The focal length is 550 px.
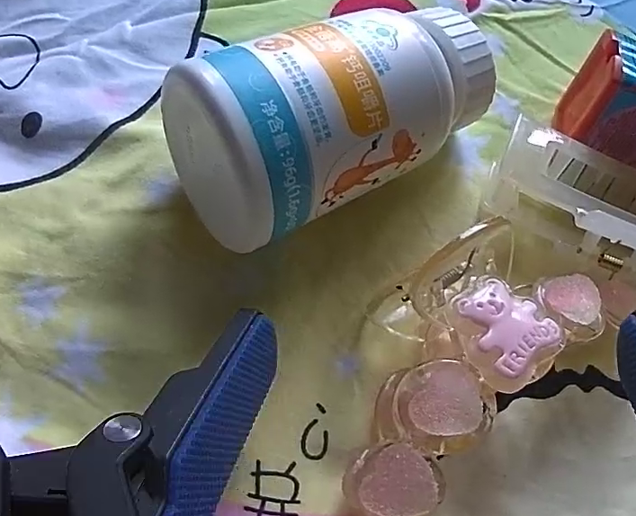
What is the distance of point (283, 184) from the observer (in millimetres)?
126

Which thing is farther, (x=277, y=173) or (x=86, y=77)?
(x=86, y=77)

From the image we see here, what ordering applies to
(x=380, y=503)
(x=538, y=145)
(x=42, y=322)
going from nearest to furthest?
(x=380, y=503), (x=42, y=322), (x=538, y=145)

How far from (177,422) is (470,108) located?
12.7cm

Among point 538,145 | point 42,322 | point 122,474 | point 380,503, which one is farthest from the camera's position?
point 538,145

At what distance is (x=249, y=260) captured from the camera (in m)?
0.158

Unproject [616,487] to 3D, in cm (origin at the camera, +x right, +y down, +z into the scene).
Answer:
(8.2, 7.2, 13.7)

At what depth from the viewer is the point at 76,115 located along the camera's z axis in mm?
168

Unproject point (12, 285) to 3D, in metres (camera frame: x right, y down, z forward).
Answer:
(-0.087, 0.011, 0.140)

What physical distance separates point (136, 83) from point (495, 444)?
0.525 feet

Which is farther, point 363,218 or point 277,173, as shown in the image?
point 363,218

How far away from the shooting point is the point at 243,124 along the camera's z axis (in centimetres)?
11.8

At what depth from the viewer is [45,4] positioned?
18.6 centimetres

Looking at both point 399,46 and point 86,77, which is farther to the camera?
point 86,77

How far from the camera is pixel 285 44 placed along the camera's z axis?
130mm

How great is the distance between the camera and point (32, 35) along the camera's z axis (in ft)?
0.588

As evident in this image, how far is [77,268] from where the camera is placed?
147 mm

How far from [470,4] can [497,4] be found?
0.015m

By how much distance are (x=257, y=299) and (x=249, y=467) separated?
46mm

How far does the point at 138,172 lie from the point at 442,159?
0.100 meters

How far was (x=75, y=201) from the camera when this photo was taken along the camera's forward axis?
6.11 inches

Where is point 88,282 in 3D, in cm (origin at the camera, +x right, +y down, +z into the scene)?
(-6.4, 0.9, 14.6)

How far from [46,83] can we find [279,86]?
0.102 metres
